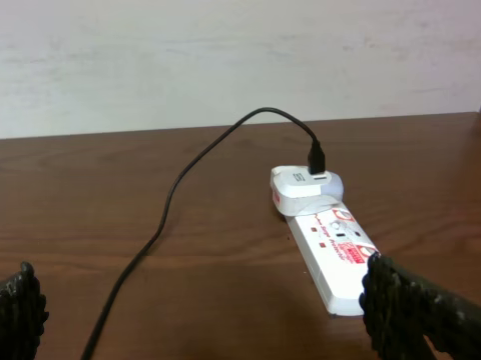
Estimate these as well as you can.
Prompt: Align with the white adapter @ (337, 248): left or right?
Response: right

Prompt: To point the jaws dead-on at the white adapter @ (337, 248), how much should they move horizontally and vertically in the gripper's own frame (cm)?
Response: right: 12.9 / down: 11.1

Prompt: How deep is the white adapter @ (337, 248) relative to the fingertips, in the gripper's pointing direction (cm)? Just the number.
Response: 17.3

